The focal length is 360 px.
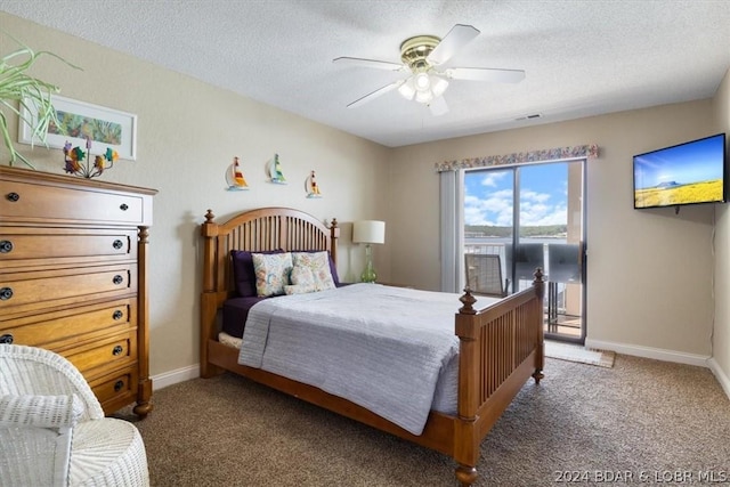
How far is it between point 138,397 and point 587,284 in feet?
13.6

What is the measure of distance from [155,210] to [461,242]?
347 cm

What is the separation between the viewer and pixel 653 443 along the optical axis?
2.05m

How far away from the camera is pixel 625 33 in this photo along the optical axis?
7.32ft

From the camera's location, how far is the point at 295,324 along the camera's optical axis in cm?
237

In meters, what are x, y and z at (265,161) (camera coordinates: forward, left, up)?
(3.52, 0.98, 0.81)

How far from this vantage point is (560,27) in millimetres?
2174

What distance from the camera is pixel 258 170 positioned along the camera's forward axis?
11.3ft

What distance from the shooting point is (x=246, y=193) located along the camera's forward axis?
337 centimetres

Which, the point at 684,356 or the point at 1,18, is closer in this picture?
the point at 1,18

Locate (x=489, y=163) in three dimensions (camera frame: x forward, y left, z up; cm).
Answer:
(435, -152, 97)

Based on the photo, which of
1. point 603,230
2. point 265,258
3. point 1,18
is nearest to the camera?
point 1,18

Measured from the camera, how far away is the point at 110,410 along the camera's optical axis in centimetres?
202

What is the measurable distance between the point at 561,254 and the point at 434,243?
152 centimetres

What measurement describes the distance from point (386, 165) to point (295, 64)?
268cm

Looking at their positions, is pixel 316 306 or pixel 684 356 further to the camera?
pixel 684 356

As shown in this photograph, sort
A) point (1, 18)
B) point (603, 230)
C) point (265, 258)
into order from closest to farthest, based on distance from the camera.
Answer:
point (1, 18)
point (265, 258)
point (603, 230)

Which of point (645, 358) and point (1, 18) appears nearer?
point (1, 18)

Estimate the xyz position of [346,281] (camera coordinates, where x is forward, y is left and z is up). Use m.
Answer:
(4.52, 0.24, -0.48)

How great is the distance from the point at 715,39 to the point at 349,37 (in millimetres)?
2339

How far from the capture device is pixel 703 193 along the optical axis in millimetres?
2869

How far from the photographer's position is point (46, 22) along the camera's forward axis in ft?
7.13

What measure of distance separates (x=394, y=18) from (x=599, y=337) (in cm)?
366
